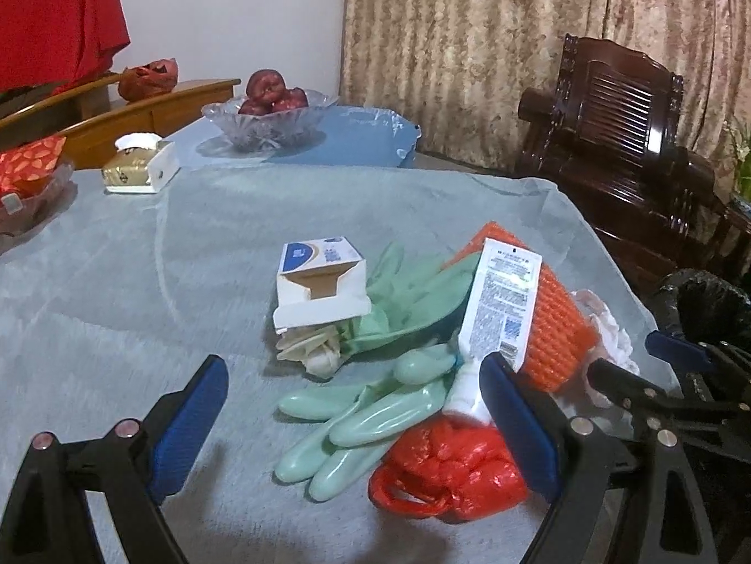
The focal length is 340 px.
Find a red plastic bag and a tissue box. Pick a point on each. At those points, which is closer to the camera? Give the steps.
Red plastic bag: at (441, 468), depth: about 13.9 cm
Tissue box: at (321, 277), depth: about 19.8 cm
Comparison: 13.9 < 19.8
Answer: red plastic bag
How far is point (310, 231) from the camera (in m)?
0.364
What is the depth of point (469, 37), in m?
1.655
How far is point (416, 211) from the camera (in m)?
0.397
